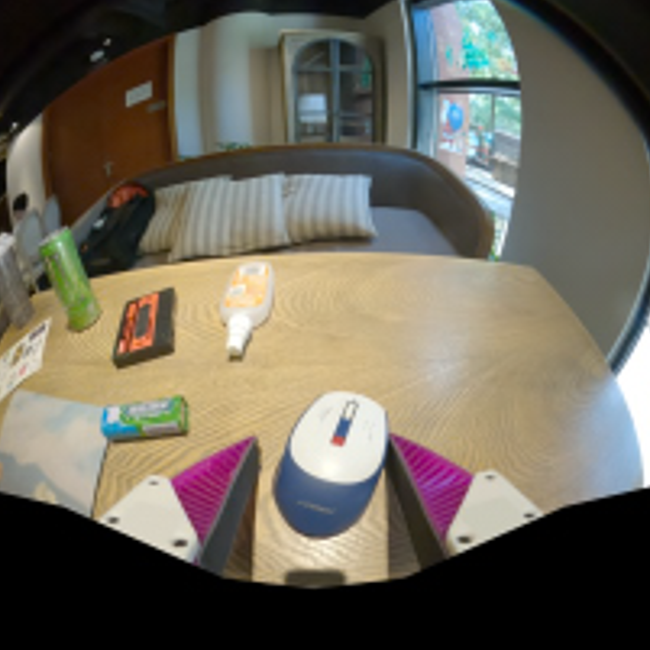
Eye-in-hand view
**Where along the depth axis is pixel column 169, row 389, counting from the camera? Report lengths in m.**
That's 0.237 m.

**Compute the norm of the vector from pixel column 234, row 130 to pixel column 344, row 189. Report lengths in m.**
About 1.850 m.

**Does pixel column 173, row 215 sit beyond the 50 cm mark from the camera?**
Yes.

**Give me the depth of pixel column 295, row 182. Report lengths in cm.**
I'd say 111.5 cm.

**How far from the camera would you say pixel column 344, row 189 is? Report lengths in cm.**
Somewhere near 105.6 cm.

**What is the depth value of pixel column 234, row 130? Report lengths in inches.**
Depth: 81.3 in.

